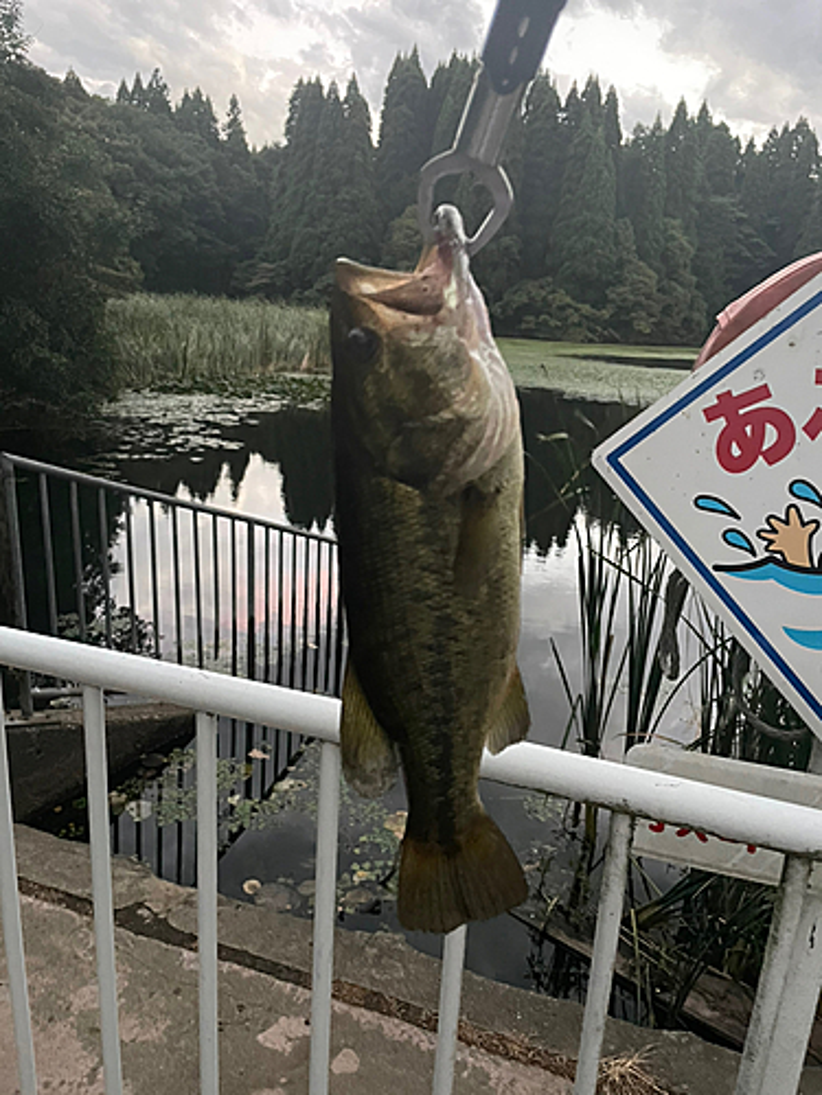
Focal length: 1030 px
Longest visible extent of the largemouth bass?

361 millimetres

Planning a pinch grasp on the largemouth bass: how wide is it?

86 millimetres

